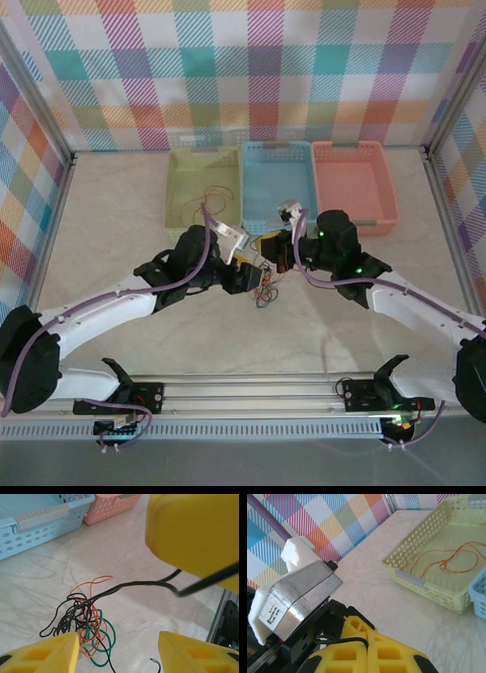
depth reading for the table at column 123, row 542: 0.358 metres.
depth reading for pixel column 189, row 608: 0.354 metres.
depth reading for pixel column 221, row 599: 0.427 metres.
